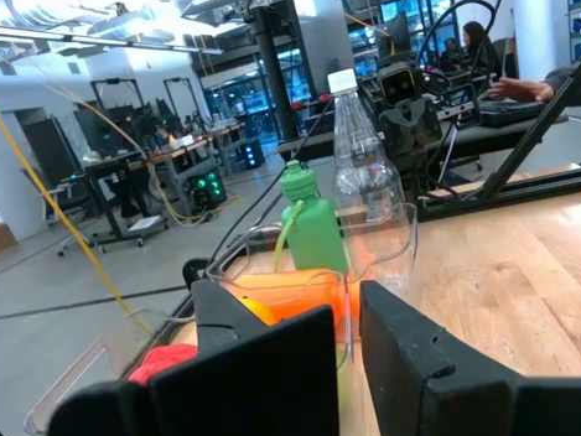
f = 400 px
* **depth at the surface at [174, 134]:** 5.01 m.
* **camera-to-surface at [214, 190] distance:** 4.73 m.
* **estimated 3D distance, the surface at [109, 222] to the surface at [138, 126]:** 1.10 m.
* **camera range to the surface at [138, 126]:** 4.61 m.
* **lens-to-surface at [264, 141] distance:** 5.29 m.
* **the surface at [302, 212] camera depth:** 0.51 m.
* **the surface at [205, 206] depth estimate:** 4.72 m.
